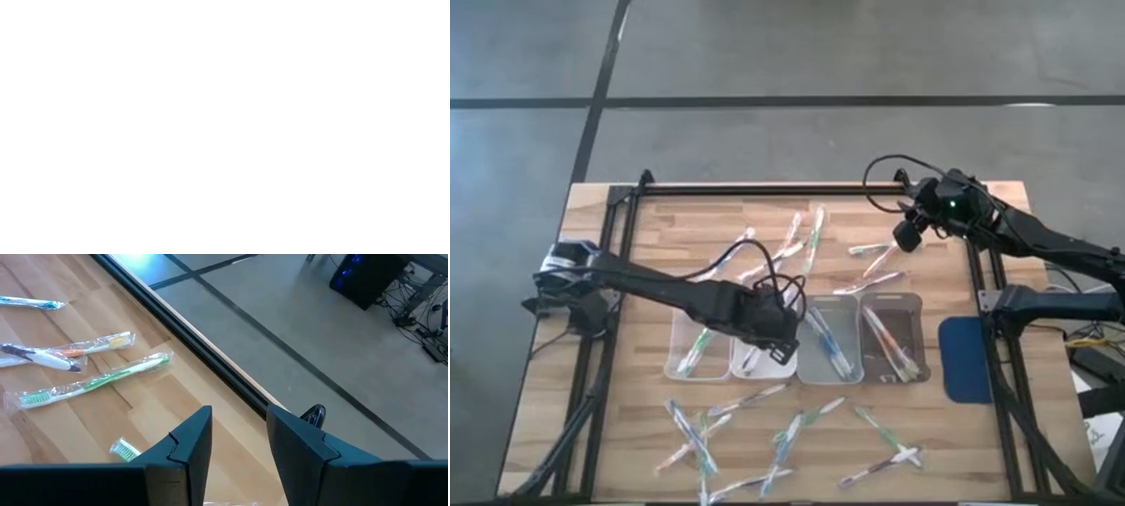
- How far away along the pointing direction is the green toothbrush at <92, 383> from the gripper fingertips? A rough figure will do. Write numbers in words.
- Eighteen centimetres
- Must the end effector translate rightward to align with the green toothbrush at <92, 383>?
- No
